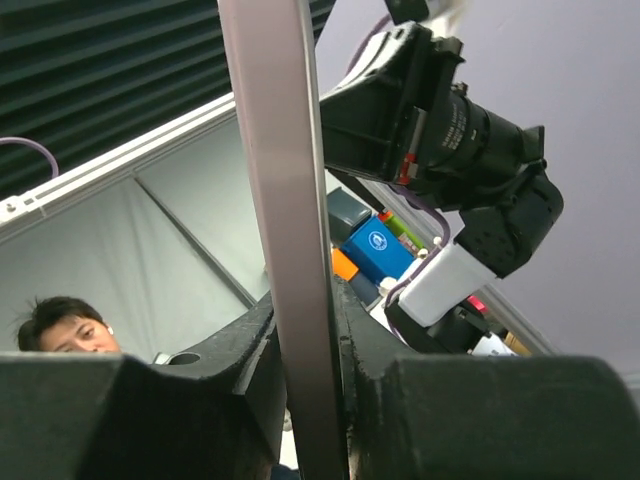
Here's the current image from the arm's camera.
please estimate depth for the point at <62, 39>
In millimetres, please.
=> 2313 mm, roughly.
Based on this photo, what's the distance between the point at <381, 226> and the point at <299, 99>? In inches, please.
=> I get 104.6 in.
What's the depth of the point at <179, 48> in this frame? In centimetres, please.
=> 289.0 cm.
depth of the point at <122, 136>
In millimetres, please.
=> That's 3058 mm.
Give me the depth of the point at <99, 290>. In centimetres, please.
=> I'd say 245.7 cm.
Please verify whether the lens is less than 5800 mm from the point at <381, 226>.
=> Yes
